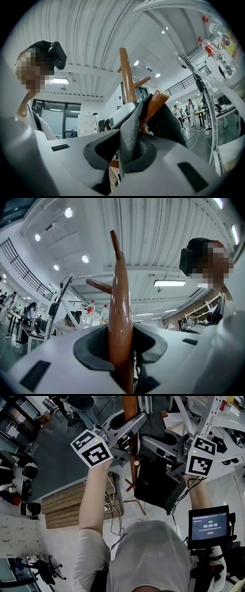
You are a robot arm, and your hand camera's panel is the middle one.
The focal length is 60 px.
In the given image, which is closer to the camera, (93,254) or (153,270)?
(93,254)

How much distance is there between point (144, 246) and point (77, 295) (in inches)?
61.10

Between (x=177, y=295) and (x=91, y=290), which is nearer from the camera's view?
(x=91, y=290)

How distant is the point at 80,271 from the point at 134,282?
69.84 inches

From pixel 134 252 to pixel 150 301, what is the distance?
275.5 cm

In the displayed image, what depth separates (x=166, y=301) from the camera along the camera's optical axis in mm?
3389

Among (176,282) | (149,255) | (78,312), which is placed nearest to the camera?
(78,312)

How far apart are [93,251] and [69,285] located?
1.048 metres

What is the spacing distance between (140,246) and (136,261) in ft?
1.216

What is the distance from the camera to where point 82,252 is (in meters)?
1.132

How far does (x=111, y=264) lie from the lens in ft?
4.824

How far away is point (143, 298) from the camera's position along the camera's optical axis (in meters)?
3.213

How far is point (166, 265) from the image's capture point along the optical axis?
4.902ft

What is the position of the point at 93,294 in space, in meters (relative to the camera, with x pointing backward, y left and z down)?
(-0.740, 0.365, -0.017)

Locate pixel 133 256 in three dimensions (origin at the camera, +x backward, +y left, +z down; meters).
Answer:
(-1.316, -0.270, -0.923)

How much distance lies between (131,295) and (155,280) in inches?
55.38

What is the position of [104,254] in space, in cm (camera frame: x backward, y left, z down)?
(-122.4, 39.9, -92.5)

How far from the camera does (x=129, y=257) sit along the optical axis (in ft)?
4.398

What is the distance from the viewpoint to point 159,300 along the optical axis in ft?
10.970

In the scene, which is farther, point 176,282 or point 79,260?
point 176,282

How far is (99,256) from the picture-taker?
1.234 meters

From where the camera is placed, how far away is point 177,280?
5.154 feet

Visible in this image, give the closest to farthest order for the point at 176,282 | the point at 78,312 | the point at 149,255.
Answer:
1. the point at 78,312
2. the point at 149,255
3. the point at 176,282
